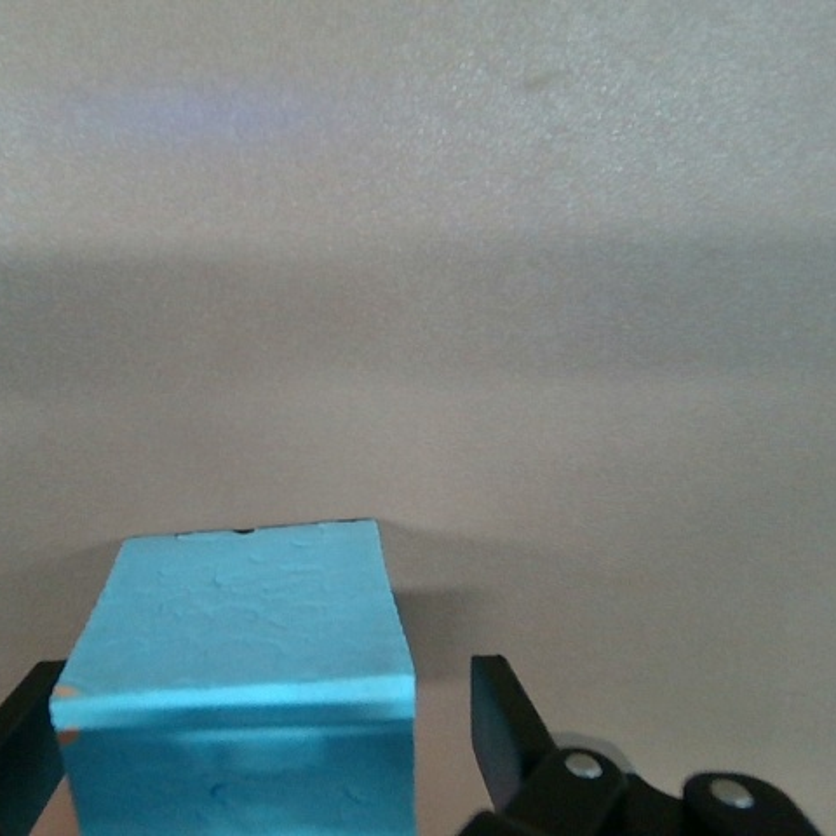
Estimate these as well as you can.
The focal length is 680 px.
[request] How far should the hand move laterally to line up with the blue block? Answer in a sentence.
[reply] I'd say 3 millimeters to the left.
